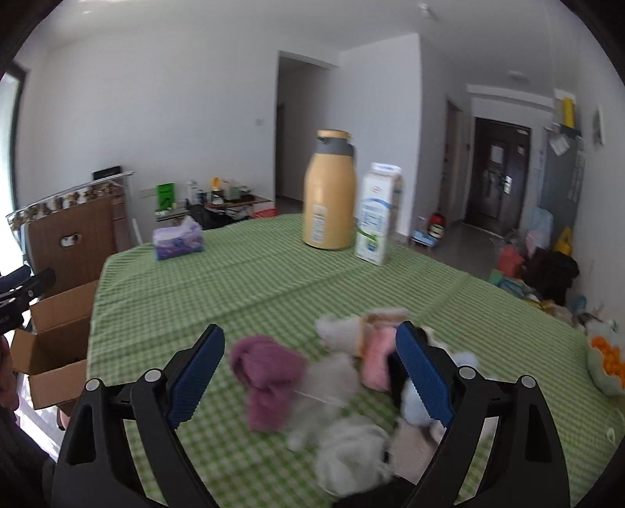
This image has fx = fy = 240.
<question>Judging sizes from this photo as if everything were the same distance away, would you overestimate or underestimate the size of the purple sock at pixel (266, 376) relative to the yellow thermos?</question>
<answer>Overestimate</answer>
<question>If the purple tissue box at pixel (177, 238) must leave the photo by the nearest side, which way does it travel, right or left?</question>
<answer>Left</answer>
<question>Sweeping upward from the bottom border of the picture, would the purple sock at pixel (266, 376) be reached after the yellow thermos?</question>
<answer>No</answer>
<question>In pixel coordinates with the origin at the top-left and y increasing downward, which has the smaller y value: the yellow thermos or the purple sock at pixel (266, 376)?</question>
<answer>The yellow thermos</answer>
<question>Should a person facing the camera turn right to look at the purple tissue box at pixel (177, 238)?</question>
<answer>Yes</answer>
